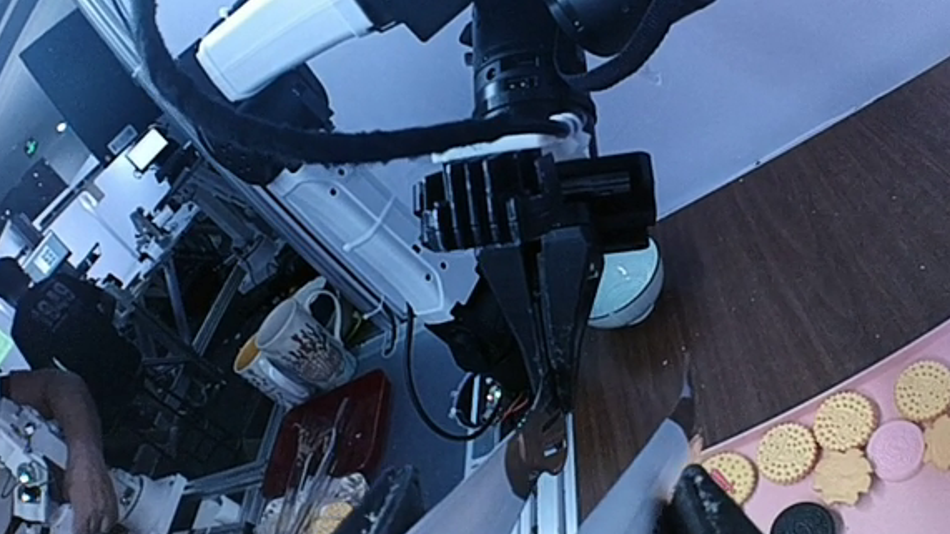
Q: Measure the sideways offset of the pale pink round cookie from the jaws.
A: It comes to 247mm right.
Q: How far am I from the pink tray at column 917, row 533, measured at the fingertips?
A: Close to 338mm.
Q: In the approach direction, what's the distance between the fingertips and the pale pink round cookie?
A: The pale pink round cookie is 150mm ahead.
